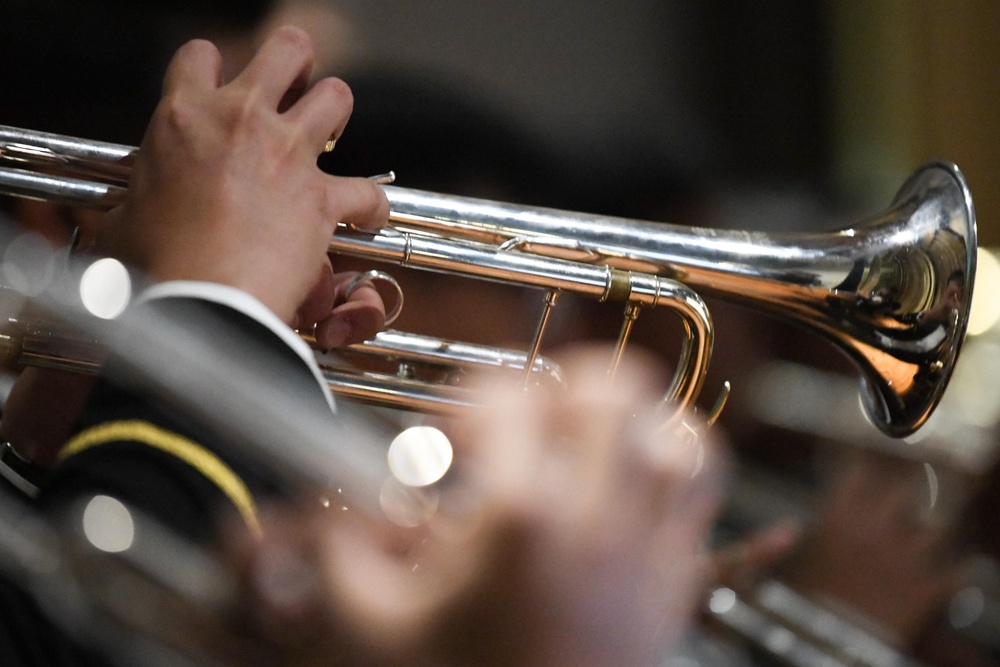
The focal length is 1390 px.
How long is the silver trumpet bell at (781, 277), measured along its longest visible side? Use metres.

0.275 m

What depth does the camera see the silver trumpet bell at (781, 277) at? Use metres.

0.591 m

